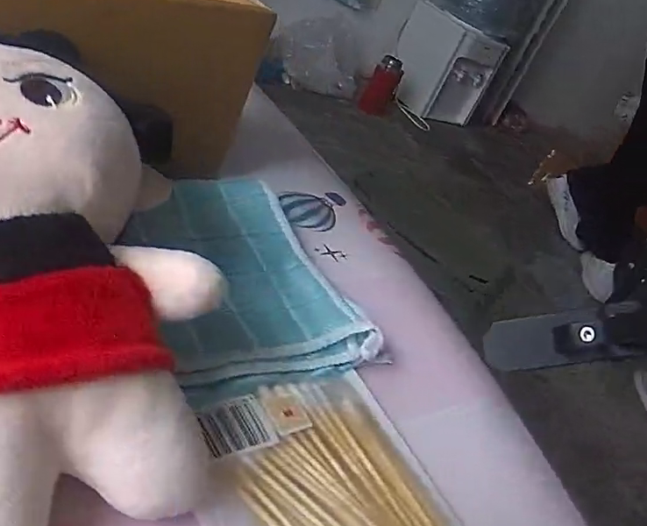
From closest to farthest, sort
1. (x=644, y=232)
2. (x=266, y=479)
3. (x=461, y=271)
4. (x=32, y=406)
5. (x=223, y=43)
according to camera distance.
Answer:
(x=32, y=406), (x=266, y=479), (x=223, y=43), (x=461, y=271), (x=644, y=232)

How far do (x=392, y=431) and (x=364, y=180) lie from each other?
53.91 inches

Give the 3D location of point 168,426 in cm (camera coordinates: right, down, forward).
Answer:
(-4.6, 4.9, 18.8)

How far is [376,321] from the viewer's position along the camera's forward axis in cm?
34.9

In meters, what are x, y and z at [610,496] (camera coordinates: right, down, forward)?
(0.568, 0.413, 1.117)

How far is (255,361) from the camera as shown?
0.925 feet

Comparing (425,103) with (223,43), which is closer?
(223,43)

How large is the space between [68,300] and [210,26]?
7.75 inches

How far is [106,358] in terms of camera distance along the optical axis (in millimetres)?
182

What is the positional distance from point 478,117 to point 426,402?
86.83 inches

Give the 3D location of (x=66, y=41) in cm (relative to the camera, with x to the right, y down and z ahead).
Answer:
(-11.6, -11.0, 28.2)

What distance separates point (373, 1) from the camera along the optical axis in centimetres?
202.7

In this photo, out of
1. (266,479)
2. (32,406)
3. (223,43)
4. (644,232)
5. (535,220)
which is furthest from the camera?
(535,220)

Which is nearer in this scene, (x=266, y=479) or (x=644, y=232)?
(x=266, y=479)

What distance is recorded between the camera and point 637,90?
2.59 metres

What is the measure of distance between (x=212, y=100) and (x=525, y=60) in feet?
7.27

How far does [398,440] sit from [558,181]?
72.96 inches

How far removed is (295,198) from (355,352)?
0.14 metres

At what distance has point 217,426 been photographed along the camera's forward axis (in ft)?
0.81

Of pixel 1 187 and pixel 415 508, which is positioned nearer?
pixel 1 187

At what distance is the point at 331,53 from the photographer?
1.93 m

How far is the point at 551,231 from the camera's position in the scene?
6.261 ft

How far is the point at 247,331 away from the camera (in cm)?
29.4
